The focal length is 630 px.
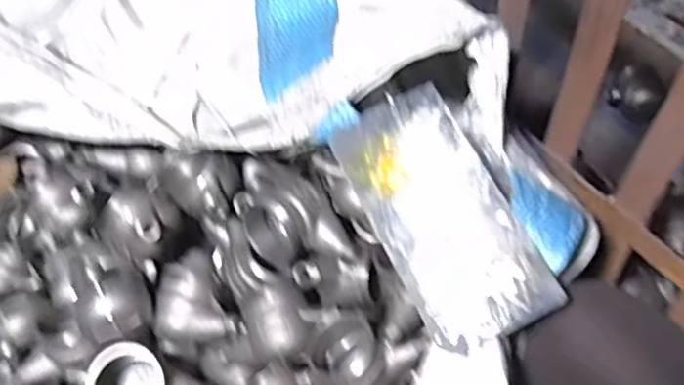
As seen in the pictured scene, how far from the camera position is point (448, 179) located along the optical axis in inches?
23.32

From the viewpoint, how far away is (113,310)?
0.70m

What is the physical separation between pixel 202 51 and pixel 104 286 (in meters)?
0.30

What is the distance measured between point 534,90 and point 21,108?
958 millimetres

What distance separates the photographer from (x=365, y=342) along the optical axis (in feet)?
2.31

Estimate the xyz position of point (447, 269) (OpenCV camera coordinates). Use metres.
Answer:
(0.093, 0.068, 0.559)

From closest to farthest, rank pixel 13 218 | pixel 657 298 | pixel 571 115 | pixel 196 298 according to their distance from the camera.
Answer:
pixel 571 115, pixel 196 298, pixel 657 298, pixel 13 218

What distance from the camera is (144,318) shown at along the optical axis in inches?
28.42

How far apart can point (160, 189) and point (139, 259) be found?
0.10 meters

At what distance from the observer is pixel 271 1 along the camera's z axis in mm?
742

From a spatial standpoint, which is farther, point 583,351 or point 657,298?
point 657,298

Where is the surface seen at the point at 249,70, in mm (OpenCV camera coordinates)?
(-107, -141, 732)

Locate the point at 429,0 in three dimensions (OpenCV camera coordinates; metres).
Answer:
(0.093, -0.203, 0.669)

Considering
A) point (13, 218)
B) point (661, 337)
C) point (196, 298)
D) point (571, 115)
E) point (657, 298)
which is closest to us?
point (661, 337)

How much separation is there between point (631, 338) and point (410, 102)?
0.29 m

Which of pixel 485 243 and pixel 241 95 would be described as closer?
pixel 485 243

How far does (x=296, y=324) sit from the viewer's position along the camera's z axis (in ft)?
2.34

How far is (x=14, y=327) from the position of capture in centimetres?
79.9

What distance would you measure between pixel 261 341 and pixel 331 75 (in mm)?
311

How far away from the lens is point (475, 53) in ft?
1.95

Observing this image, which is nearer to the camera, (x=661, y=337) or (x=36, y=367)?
(x=661, y=337)

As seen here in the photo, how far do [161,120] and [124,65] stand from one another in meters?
0.09

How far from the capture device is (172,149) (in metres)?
0.77
